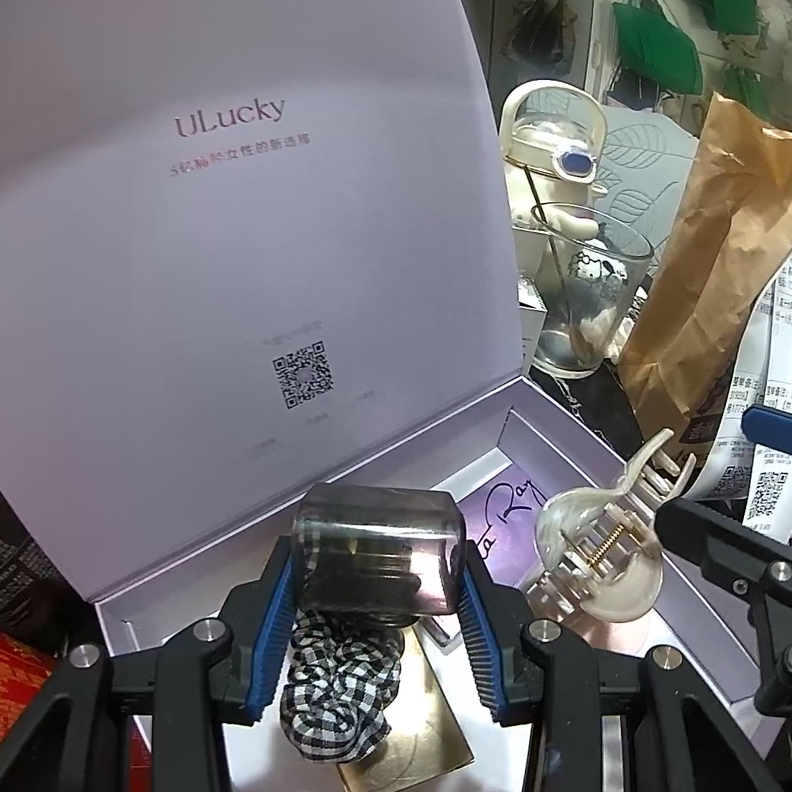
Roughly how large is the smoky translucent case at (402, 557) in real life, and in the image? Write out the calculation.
Real size ≈ 3.8 cm
Endpoints: (303, 551), (464, 562)
Size in pixels = sqrt((464 - 303)^2 + (562 - 551)^2) = 161 px
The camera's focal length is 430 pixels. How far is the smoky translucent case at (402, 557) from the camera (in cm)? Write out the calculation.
Distance = focal length * real size / size in pixels = 430 * 3.8 / 161 = 10.1 cm
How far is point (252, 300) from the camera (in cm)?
12.1
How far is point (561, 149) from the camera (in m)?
0.246
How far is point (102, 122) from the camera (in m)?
0.075
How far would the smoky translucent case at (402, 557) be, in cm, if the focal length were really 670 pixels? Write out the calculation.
Distance = focal length * real size / size in pixels = 670 * 3.8 / 161 = 15.8 cm
